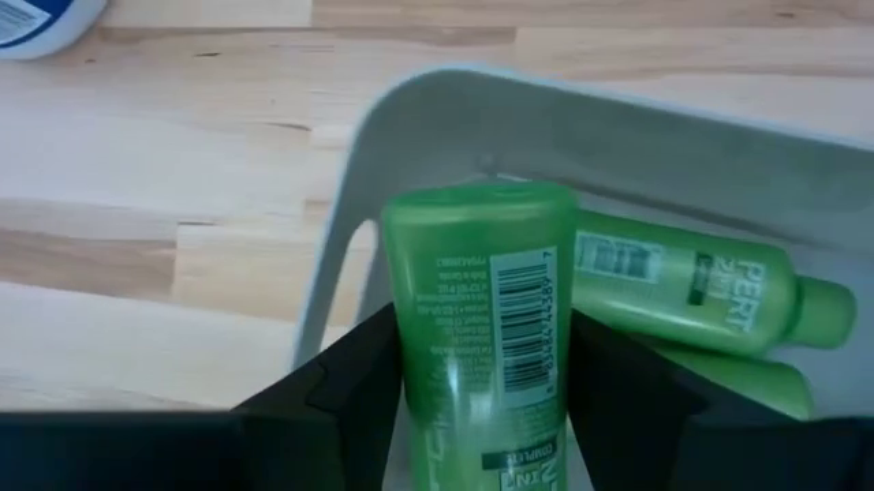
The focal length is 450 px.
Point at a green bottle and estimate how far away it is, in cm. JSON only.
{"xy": [478, 237], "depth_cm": 7.8}
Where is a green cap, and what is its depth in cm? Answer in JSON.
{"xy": [821, 329], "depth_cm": 13.4}
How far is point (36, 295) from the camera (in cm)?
22.4
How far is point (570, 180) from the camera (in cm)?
16.4
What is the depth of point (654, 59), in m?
0.171
